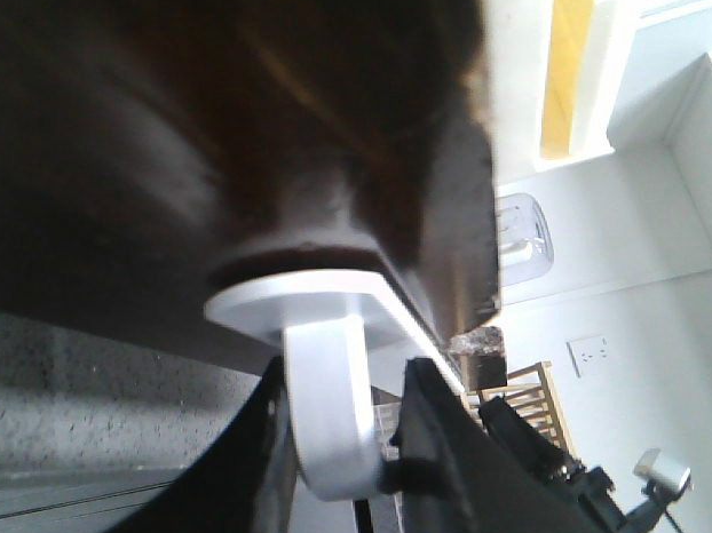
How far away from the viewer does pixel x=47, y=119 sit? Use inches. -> It's roughly 2.5 inches from the lens.
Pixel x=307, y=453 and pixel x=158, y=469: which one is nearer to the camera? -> pixel x=307, y=453
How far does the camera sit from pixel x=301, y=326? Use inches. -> 4.0 inches, roughly.
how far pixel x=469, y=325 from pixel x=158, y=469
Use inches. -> The distance is about 8.9 inches.
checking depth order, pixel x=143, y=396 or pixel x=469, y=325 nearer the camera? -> Pixel x=469, y=325, it seems.
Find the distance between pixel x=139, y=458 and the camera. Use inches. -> 11.7 inches, roughly.
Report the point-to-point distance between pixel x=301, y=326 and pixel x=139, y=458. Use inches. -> Straight line: 9.3 inches.
